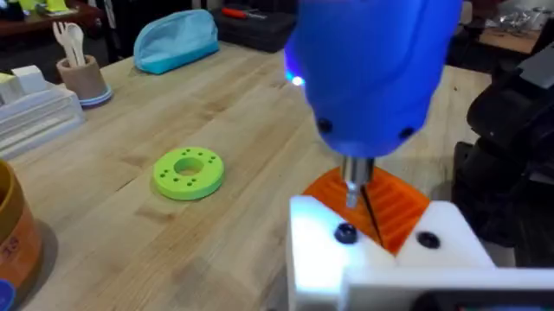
estimated 3D distance, the spot at 144,123 to the spot at 149,38: 219 mm
straight-line distance the spot at 131,113 to the spot at 301,153: 298 mm
line length the spot at 501,199 to the spot at 155,46: 645 mm
the spot at 144,123 distance from viewpoint: 513 mm
the spot at 155,46 camera distance: 645 mm
